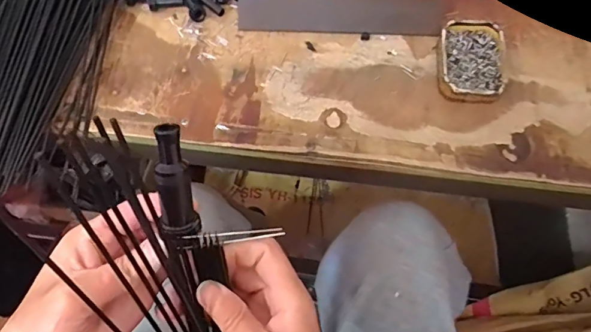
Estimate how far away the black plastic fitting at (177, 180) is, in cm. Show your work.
Edge pixels: (163, 123), (182, 236)
Actual size: about 6.3 cm
Size in the image = sqrt((182 - 163)^2 + (236 - 123)^2) = 115 px
Focal length: about 430 px
Depth = focal length * actual size / size in the image = 430 * 6.3 / 115 = 23.6 cm
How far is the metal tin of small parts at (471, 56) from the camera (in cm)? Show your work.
Edge pixels: (471, 19), (471, 102)
Actual size: about 8.5 cm
Size in the image = 102 - 19 = 83 px
Depth = focal length * actual size / size in the image = 430 * 8.5 / 83 = 44.0 cm
